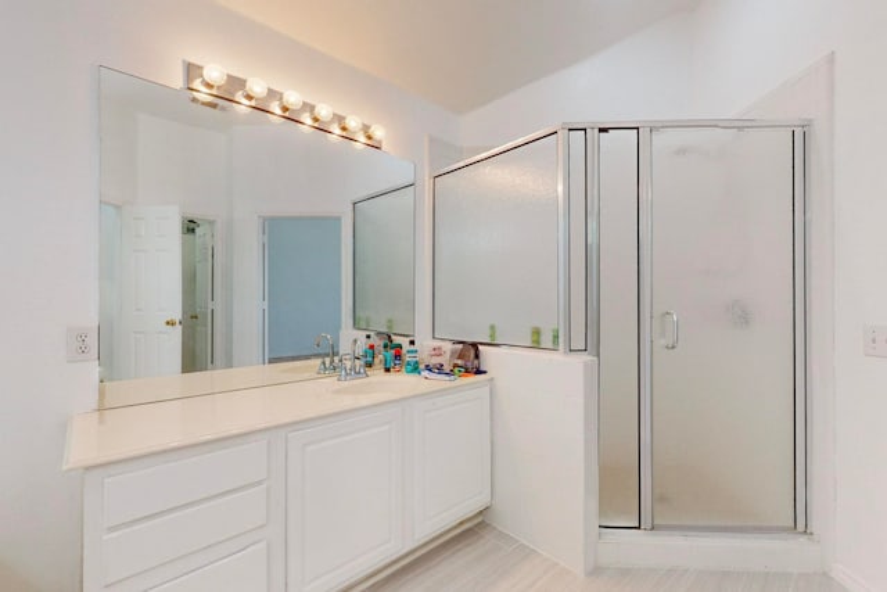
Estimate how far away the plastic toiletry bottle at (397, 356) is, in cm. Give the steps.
Opposite edges: (398, 343), (398, 371)
True size ≈ 17.3 cm
Size in the image = 371 − 343 = 28 px
Focal length ≈ 410 px
Depth = focal length × true size ÷ size in the image = 410 × 17.3 ÷ 28 = 253.3 cm
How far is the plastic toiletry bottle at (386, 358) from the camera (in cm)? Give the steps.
Opposite edges: (387, 340), (387, 372)
True size ≈ 18.9 cm
Size in the image = 372 − 340 = 32 px
Depth = focal length × true size ÷ size in the image = 410 × 18.9 ÷ 32 = 242.2 cm
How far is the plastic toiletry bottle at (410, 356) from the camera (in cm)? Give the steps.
Opposite edges: (412, 339), (412, 374)
True size ≈ 20.3 cm
Size in the image = 374 − 339 = 35 px
Depth = focal length × true size ÷ size in the image = 410 × 20.3 ÷ 35 = 237.8 cm
